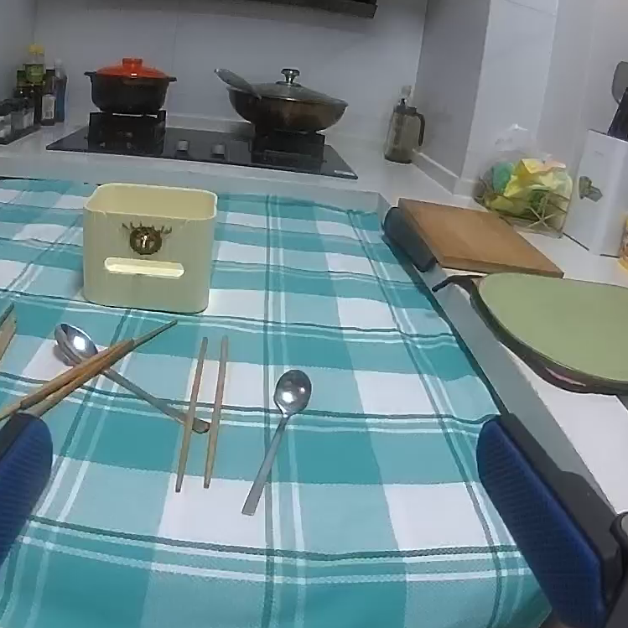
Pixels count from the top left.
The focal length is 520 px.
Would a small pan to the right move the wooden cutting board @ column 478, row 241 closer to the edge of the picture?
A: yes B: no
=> B: no
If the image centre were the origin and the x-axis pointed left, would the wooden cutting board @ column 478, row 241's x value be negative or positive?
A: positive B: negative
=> B: negative
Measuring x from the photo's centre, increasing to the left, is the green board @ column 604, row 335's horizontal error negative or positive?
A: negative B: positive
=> A: negative
